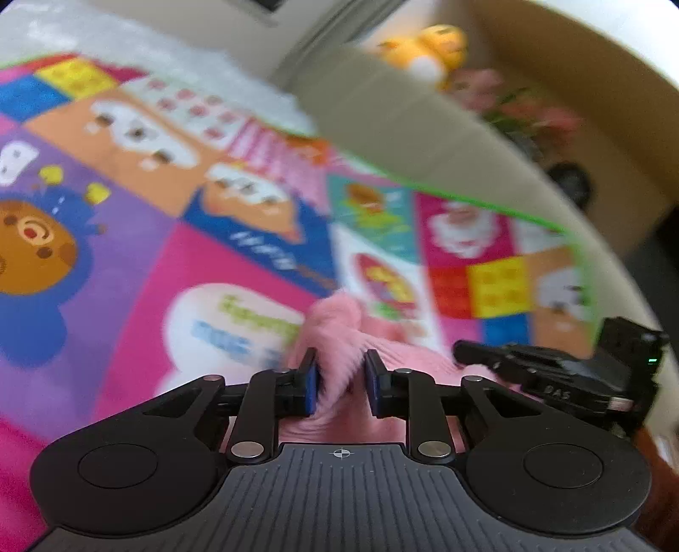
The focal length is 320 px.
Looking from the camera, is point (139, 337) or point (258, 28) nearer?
point (139, 337)

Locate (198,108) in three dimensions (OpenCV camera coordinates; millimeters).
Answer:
(-224, -271, 409)

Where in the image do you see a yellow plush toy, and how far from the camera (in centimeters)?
(429, 47), 91.1 centimeters

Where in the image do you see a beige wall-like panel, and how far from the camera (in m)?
(425,140), 0.658 m

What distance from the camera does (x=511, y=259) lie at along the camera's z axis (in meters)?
0.50

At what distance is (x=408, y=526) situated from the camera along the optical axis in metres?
0.04

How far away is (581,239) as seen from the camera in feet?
1.42

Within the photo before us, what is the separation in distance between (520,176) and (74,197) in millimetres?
660

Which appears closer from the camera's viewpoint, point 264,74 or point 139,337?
point 139,337

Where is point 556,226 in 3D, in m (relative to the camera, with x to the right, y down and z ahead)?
(0.376, -0.097, 0.457)

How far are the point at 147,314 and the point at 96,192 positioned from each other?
4.41 inches

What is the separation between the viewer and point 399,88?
2.422 feet

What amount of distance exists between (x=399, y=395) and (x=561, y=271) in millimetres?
490

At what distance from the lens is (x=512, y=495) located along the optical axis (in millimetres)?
41

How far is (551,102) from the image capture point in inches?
38.03

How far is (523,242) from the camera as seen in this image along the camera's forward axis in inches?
19.33

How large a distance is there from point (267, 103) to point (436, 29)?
760 millimetres

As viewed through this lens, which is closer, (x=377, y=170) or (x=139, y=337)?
(x=139, y=337)

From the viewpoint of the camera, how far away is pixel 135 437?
55 mm
